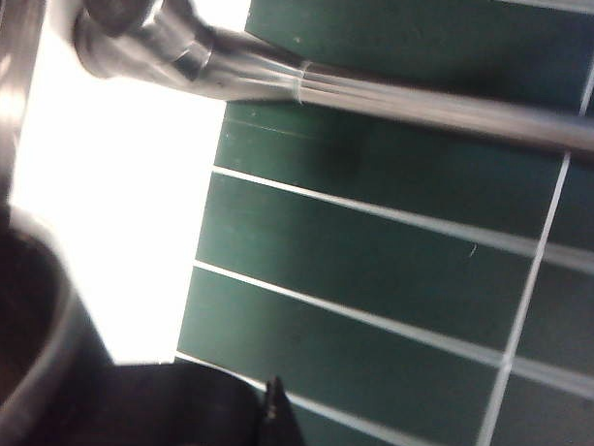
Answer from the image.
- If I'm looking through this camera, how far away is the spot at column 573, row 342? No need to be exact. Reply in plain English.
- Close to 27 cm.
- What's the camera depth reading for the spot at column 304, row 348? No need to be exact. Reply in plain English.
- The depth is 33 cm.
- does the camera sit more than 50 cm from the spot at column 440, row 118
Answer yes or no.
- no
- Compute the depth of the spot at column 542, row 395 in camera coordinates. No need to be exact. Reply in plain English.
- The depth is 28 cm.
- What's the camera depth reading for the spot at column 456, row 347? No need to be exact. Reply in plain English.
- It's roughly 29 cm from the lens.
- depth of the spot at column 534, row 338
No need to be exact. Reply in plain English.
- Depth: 28 cm.
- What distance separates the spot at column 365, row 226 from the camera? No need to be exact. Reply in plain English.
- 31 cm.
